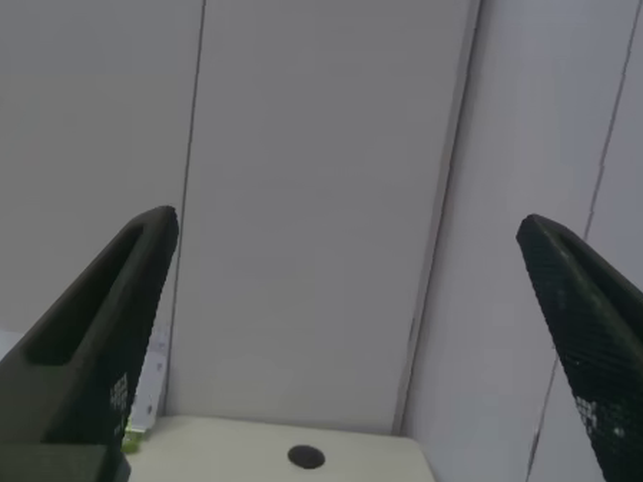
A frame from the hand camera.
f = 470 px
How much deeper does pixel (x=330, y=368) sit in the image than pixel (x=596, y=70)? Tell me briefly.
31.2 centimetres, approximately.
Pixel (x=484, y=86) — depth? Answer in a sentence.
That's 71.4 centimetres.
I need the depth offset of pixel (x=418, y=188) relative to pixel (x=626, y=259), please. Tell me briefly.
Roughly 34.1 centimetres farther from the camera.
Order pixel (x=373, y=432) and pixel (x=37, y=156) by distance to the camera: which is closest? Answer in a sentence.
Pixel (x=37, y=156) is closer.
